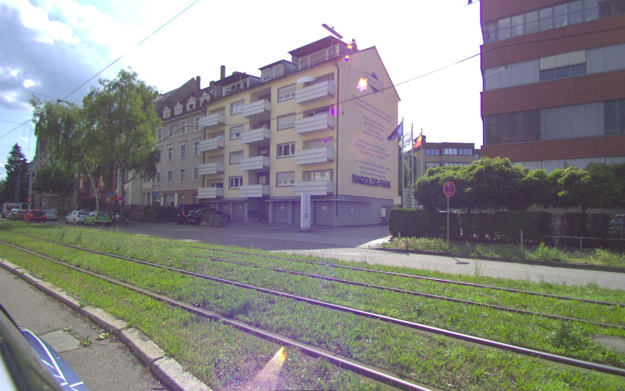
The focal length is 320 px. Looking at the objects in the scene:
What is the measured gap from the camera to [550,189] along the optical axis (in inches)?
555

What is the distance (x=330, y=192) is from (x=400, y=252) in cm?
1461

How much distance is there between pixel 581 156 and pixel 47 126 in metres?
49.5

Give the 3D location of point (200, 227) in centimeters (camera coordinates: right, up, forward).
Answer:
(-977, -298, 2968)

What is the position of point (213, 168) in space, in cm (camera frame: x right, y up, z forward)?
(-1094, 294, 3770)

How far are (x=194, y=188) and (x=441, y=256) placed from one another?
116 ft

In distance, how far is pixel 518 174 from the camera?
604 inches

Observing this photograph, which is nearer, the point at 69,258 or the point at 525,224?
the point at 69,258

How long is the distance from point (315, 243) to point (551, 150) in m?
22.4

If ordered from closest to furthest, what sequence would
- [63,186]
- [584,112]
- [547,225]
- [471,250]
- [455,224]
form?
[471,250], [547,225], [455,224], [584,112], [63,186]

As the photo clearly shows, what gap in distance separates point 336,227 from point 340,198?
2.46 meters

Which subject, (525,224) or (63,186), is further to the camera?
(63,186)

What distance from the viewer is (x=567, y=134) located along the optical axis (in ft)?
85.3

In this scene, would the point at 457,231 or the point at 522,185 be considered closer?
the point at 522,185

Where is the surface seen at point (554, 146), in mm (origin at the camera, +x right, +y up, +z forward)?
(19912, 3733, 26223)

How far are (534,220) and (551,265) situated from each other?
4.32 metres

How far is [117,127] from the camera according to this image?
30.7 meters

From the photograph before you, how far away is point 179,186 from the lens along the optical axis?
4407 cm

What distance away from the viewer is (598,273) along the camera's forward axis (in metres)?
9.07

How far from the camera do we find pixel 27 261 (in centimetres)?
821

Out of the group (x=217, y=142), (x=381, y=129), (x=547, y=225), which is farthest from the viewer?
(x=217, y=142)

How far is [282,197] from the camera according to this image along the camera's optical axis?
3199 cm

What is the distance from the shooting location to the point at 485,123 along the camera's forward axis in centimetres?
2916
